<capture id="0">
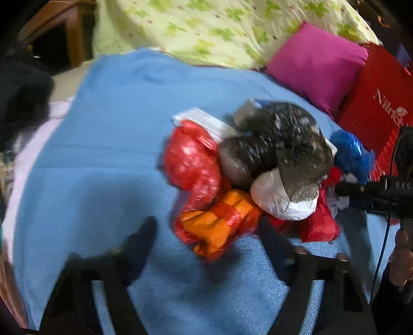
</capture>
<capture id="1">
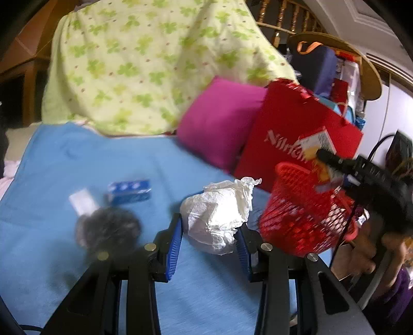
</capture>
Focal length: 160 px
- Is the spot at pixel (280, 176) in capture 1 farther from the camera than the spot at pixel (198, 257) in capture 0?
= Yes
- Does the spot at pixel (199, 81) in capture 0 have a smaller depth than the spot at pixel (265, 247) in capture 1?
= No
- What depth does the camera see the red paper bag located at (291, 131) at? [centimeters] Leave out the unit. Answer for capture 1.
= 35.5
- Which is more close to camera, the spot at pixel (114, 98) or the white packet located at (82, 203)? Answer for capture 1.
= white packet located at (82, 203)
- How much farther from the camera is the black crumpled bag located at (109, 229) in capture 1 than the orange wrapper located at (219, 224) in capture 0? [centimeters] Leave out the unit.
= 8.1
